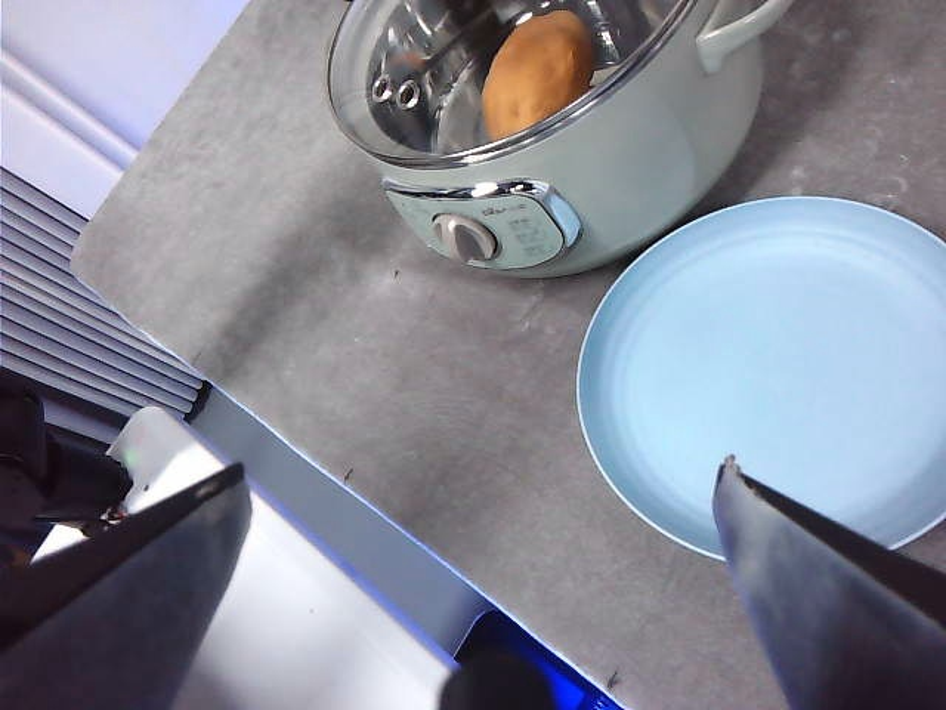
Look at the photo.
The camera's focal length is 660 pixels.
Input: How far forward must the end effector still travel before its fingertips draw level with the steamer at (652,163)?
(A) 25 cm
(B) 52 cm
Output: (A) 25 cm
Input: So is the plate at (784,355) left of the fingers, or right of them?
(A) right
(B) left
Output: (A) right
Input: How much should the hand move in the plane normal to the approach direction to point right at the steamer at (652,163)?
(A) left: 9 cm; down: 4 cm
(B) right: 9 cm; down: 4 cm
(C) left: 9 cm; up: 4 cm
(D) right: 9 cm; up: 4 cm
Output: (D) right: 9 cm; up: 4 cm
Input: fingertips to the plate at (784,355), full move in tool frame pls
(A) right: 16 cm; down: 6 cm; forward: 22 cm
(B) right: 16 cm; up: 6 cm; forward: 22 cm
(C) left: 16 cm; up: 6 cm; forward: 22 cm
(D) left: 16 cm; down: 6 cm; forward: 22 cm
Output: (A) right: 16 cm; down: 6 cm; forward: 22 cm
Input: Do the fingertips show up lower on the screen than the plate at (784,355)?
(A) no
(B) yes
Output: (B) yes
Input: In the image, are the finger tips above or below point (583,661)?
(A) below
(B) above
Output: (B) above
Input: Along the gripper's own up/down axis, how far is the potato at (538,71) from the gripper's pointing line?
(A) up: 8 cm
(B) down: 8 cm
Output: (A) up: 8 cm
